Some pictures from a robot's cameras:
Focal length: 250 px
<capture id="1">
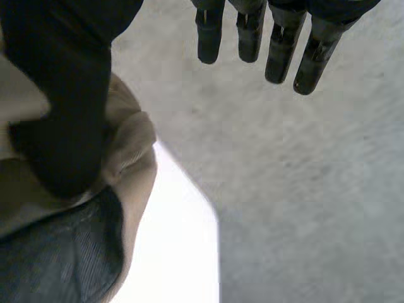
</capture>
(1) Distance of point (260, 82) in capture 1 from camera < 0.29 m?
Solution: no
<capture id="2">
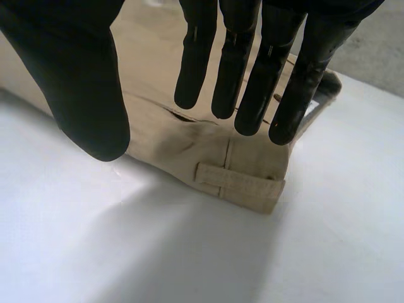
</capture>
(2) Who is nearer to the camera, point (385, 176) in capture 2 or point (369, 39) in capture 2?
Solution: point (385, 176) in capture 2
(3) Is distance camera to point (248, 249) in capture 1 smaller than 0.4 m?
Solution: no
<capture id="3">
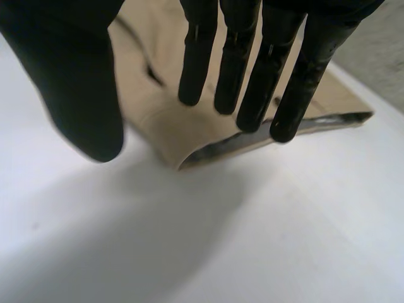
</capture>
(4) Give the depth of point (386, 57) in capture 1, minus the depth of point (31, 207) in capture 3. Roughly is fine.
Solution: 0.37 m
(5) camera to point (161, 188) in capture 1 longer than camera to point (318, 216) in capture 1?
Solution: no
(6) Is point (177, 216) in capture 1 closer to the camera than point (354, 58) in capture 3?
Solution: yes
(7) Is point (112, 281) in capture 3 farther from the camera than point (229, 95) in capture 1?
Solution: no
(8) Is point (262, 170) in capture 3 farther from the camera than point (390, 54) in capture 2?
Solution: no
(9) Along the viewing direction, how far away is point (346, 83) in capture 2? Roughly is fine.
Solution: 0.54 m
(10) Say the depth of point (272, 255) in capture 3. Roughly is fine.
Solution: 0.16 m
